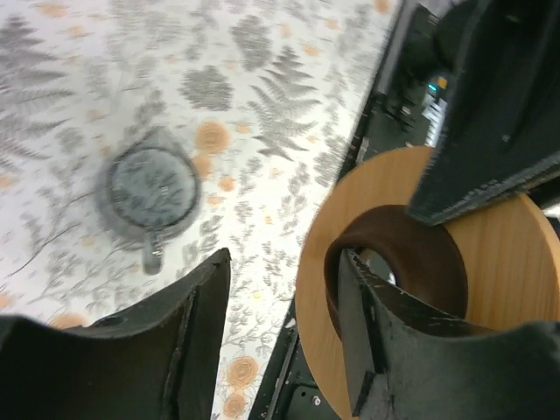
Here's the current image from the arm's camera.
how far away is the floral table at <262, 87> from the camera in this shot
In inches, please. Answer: Close to 17.5in.
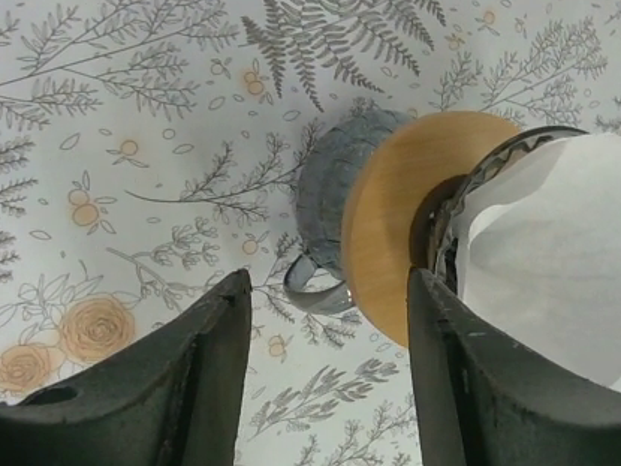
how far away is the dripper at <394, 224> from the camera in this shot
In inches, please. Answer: Close to 10.4in.
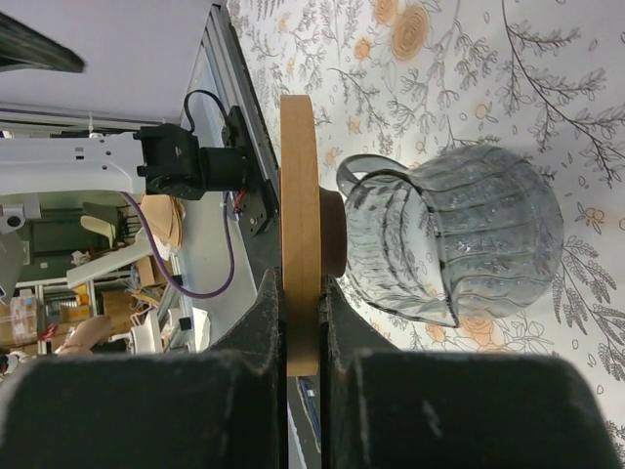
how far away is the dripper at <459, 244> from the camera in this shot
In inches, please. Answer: Close to 7.1in.
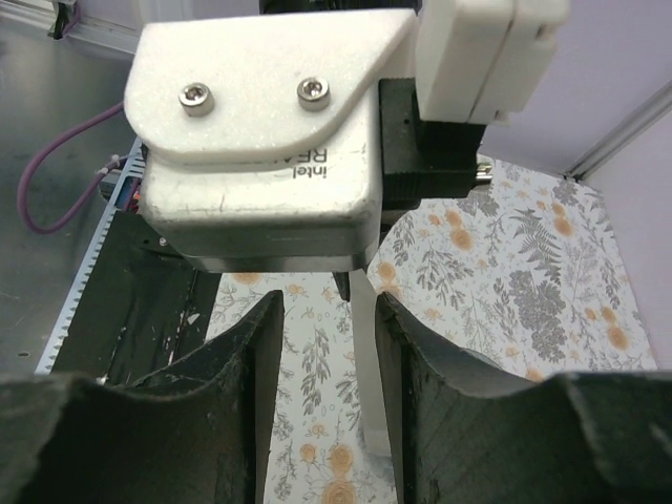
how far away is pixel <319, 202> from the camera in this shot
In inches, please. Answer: Close to 2.6in.
